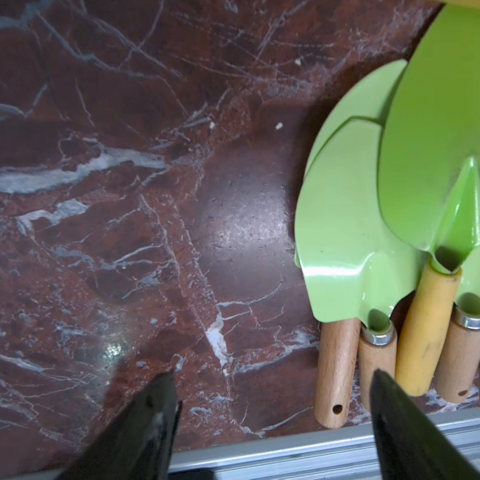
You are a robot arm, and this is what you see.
Question: Suppose a robot must pull the lime-green shovel at [455, 151], not push it, so it lines up with the image centre. Which side of the lime-green shovel at [455, 151] should the gripper hold, right or left?
Answer: left

Question: Suppose the lime-green shovel at [455, 151] is moved to where the handle at [341, 331] now sits. Which way does it go in the image, left or right?
Answer: left

Question: In OpenGL-style texture coordinates with v = 0 at the bottom of the image, which has the smaller v, the lime-green shovel at [455, 151] or the handle at [341, 331]?
Answer: the handle

